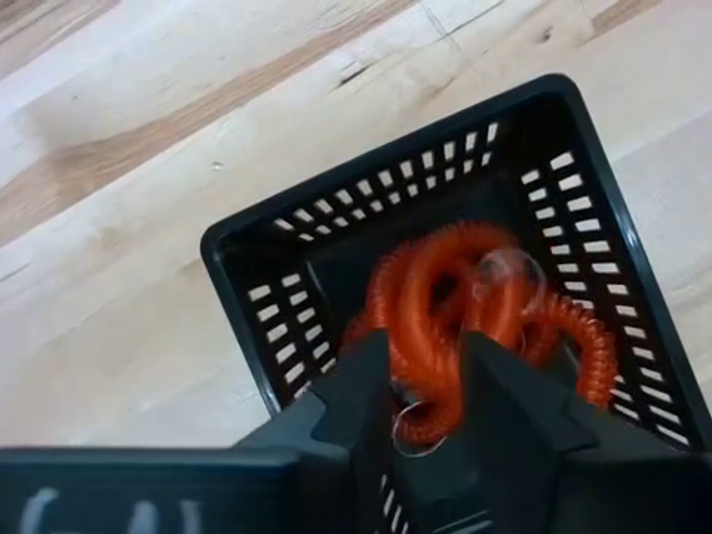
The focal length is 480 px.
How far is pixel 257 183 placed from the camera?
194 mm

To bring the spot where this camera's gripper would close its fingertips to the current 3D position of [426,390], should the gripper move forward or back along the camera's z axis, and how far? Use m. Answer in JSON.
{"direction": "forward", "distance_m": 0.039}

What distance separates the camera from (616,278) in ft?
0.444

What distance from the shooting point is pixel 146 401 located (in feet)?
0.677

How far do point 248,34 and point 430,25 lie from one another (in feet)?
0.234

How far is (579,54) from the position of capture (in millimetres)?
175

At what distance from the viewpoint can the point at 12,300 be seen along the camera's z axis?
0.695 ft

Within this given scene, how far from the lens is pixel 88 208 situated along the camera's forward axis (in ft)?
0.672

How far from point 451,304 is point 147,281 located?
0.127 m

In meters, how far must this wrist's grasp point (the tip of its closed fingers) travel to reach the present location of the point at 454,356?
0.040

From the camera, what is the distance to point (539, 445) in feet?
0.205

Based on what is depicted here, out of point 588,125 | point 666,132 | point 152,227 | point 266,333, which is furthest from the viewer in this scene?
point 152,227

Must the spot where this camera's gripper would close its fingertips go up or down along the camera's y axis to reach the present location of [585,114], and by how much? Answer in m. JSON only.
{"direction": "up", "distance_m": 0.061}

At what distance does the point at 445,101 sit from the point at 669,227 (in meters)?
0.098

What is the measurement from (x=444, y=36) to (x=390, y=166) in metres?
0.076

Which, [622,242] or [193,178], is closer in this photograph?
[622,242]

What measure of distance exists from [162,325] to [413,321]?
0.114 m

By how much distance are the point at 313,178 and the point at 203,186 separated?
0.257 ft

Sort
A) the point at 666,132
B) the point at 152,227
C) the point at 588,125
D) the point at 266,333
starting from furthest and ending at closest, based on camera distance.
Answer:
the point at 152,227 → the point at 666,132 → the point at 266,333 → the point at 588,125

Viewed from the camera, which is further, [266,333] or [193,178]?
[193,178]

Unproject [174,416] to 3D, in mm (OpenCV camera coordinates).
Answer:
(-76, 62, 205)

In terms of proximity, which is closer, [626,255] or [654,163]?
[626,255]

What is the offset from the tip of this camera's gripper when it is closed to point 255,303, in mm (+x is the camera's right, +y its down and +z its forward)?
(-48, -9, 40)

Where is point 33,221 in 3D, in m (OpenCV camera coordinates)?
(-0.134, -0.019, 0.209)

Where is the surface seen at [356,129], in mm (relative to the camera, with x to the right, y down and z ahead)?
(1, -53, 188)

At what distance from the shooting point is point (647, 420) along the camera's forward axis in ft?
0.486

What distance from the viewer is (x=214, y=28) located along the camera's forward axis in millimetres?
193
